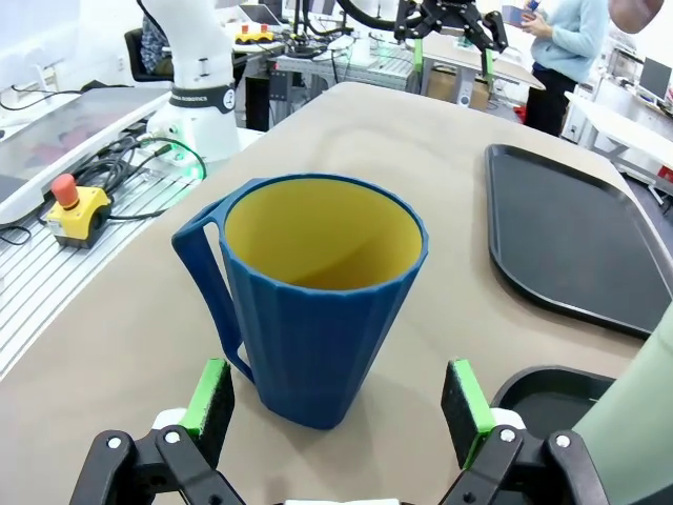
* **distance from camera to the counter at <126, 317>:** 238 millimeters
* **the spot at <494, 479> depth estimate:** 72 millimeters
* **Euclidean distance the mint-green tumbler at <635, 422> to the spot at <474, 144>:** 503 millimeters
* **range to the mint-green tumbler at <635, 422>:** 121 millimeters
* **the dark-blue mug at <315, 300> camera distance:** 114 millimeters
